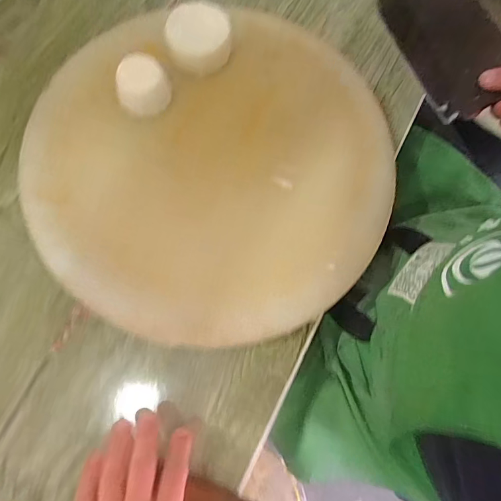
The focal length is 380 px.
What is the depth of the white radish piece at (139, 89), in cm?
41.9
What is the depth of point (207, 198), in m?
0.408
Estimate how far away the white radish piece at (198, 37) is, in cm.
43.2
